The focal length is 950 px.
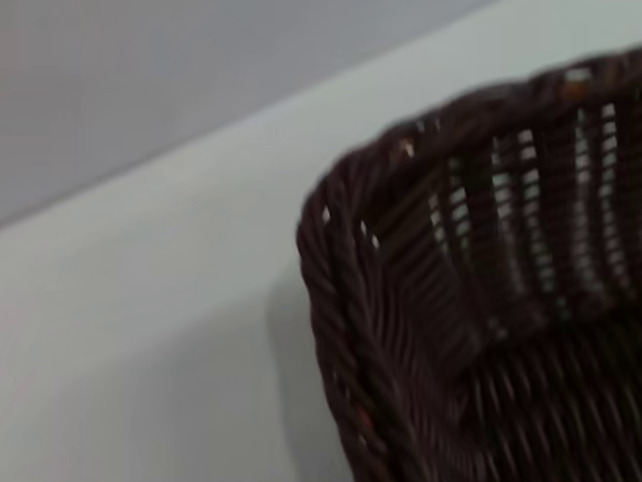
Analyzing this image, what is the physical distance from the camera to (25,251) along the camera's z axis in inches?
15.77

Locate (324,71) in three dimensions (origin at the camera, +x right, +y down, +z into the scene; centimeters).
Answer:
(0.1, -7.6, 43.2)

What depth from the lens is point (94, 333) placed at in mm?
382

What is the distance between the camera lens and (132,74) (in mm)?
370

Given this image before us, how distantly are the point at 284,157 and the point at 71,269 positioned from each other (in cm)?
10.4

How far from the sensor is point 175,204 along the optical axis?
410 millimetres

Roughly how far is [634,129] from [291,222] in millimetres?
138

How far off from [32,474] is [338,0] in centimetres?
22.5

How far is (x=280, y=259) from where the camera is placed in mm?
397

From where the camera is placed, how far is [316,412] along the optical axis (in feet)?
1.205

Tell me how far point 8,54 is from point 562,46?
0.244 metres

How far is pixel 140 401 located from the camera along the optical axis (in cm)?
36.8

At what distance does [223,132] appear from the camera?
0.426 meters

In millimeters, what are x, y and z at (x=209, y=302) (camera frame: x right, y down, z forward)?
(-45, 25, 387)

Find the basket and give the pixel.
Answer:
[377,347]
